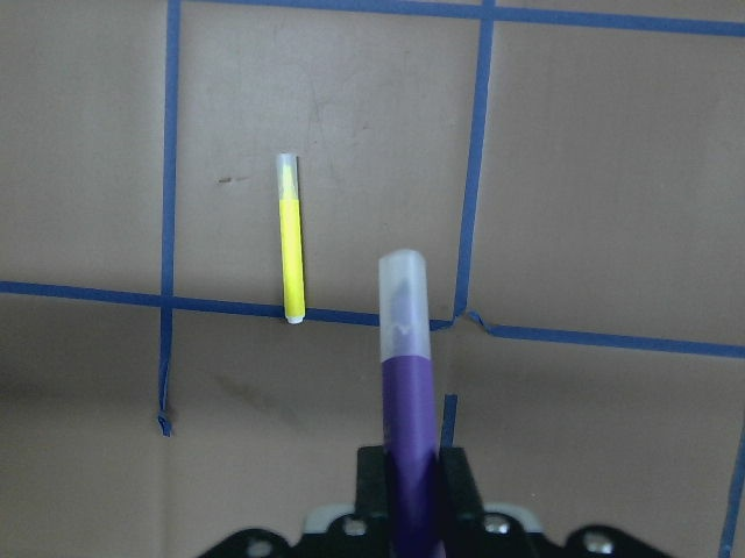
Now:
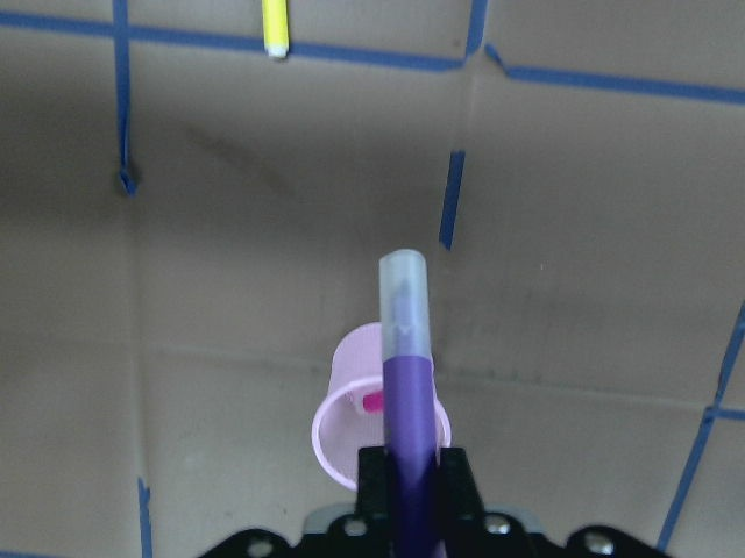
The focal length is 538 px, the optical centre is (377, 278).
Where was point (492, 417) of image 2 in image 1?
out of view
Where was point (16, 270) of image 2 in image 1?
[59, 498]
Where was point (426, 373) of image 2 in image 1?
moved
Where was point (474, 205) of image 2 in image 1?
[468, 439]
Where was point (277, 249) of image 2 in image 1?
[293, 479]
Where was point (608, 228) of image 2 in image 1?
[591, 458]
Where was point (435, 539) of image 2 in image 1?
on the gripper
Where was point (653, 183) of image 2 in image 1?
[628, 418]
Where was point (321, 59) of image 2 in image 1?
[332, 323]
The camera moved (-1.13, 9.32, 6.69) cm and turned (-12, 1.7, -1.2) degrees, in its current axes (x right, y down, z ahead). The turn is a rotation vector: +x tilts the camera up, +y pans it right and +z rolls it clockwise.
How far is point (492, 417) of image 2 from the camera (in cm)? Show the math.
In image 1: out of view, so can't triangulate
Depth by eye ≈ 45.8 cm
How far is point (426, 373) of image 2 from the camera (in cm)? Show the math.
In image 1: it moved, so can't triangulate
Depth by eye ≈ 16.0 cm
